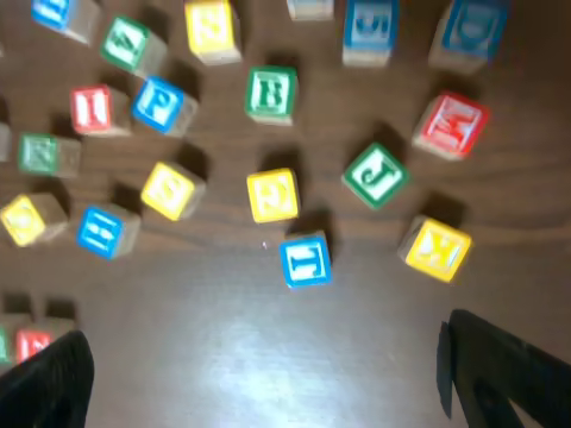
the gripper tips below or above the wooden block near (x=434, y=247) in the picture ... below
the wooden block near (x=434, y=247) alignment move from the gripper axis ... right 4.3 inches, down 1.9 inches
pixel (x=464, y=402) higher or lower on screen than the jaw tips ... lower
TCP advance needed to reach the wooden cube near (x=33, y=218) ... 7.5 inches
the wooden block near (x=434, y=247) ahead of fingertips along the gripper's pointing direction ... 5.4 inches
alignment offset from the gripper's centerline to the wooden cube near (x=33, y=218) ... left 6.7 inches, down 2.1 inches
